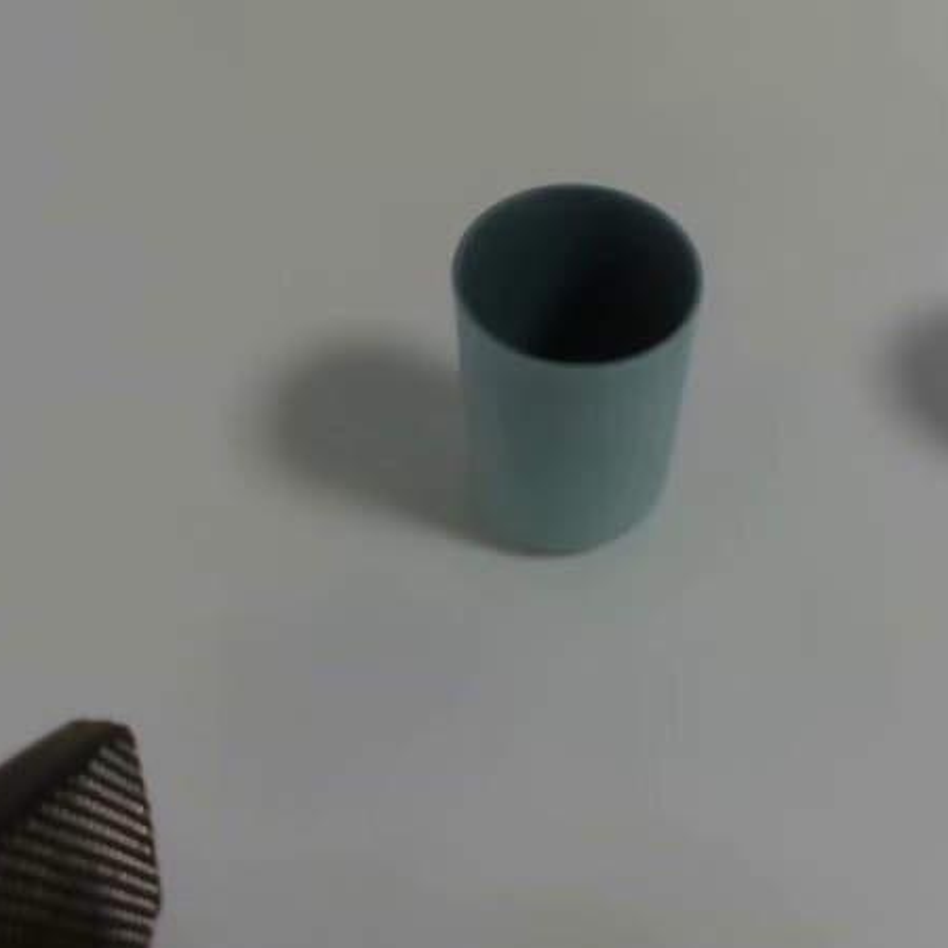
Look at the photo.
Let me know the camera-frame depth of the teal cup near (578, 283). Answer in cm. 37.8 centimetres
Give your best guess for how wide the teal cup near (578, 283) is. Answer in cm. 6.1 centimetres
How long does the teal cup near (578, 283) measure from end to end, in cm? 10.8 centimetres
